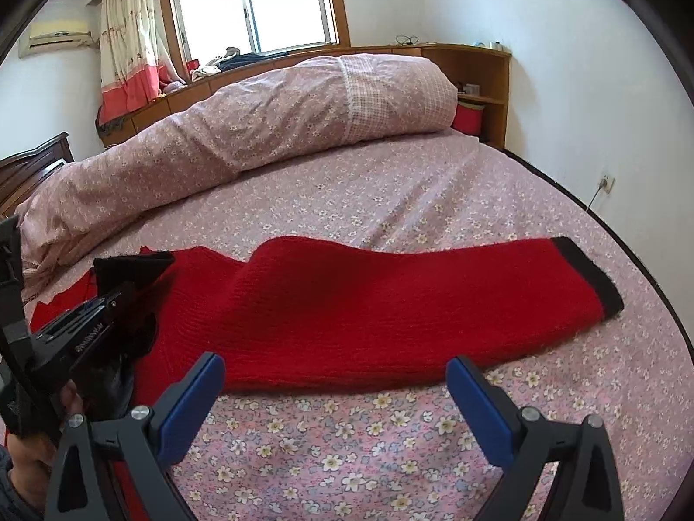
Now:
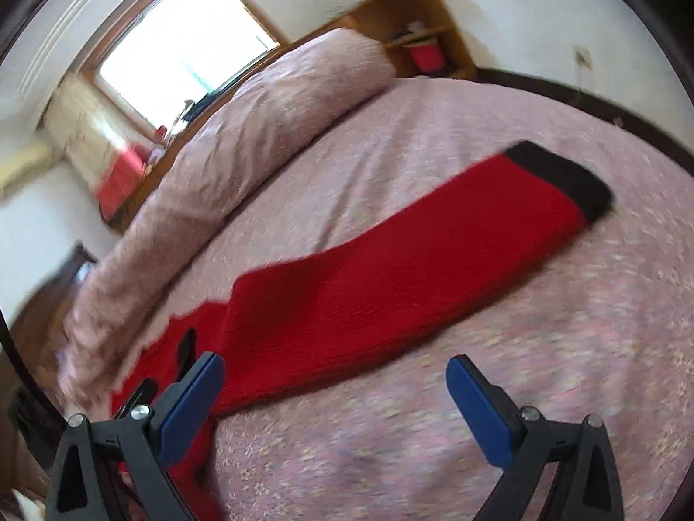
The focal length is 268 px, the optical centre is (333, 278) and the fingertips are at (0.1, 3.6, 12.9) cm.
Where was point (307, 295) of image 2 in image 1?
[354, 288]
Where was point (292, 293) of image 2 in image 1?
[338, 280]
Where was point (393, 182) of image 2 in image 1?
[450, 219]
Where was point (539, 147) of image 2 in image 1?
[578, 248]
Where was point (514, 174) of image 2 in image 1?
[557, 260]
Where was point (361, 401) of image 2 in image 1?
[410, 416]
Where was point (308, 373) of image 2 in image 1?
[339, 373]
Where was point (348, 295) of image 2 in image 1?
[400, 305]
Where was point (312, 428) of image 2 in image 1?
[339, 436]
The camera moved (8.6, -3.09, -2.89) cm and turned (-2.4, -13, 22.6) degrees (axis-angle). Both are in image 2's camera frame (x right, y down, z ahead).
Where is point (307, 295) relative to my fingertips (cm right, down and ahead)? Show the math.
Match in image 1: (354, 288)
Lens distortion: small
Without the rotation = (354, 288) rotated by (2.4, 13, -22.6) degrees = (416, 256)
Disparity in x = 416 - 307 = 109 px
Pixels from centre = 416 - 333 = 83 px
Depth = (focal length * move right - pixels from centre * move ahead) / disparity = (268 * 8.6 - 83 * (-2.89)) / 109 = (2304.8 - (-239.87)) / 109 = 2544.67 / 109 = 23.3 cm
Right of the camera = (x - centre x) * depth / focal length = (307 - 333) * 23.3 / 268 = -2.3 cm
Down from the camera = (y - centre y) * depth / focal length = (295 - 278) * 23.3 / 268 = 1.5 cm
From the fingertips = (right, down, depth) - fingertips = (-2.3, 1.5, 23.3) - (0.1, 3.6, 12.9) = (-2.4, -2.1, 10.4) cm
Would closing now pinch that exact spot? no
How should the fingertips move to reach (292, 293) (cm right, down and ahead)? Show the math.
Match in image 1: (338, 280)
Lens distortion: small
Without the rotation = (338, 280) rotated by (2.4, 13, -22.6) degrees = (397, 255)
Disparity in x = 397 - 292 = 105 px
Pixels from centre = 397 - 333 = 64 px
Depth = (focal length * move right - pixels from centre * move ahead) / disparity = (268 * 8.6 - 64 * (-2.89)) / 105 = (2304.8 - (-184.96)) / 105 = 2489.76 / 105 = 23.7 cm
Right of the camera = (x - centre x) * depth / focal length = (292 - 333) * 23.7 / 268 = -3.6 cm
Down from the camera = (y - centre y) * depth / focal length = (293 - 278) * 23.7 / 268 = 1.3 cm
From the fingertips = (right, down, depth) - fingertips = (-3.6, 1.3, 23.7) - (0.1, 3.6, 12.9) = (-3.7, -2.3, 10.8) cm
Would closing now pinch that exact spot? no
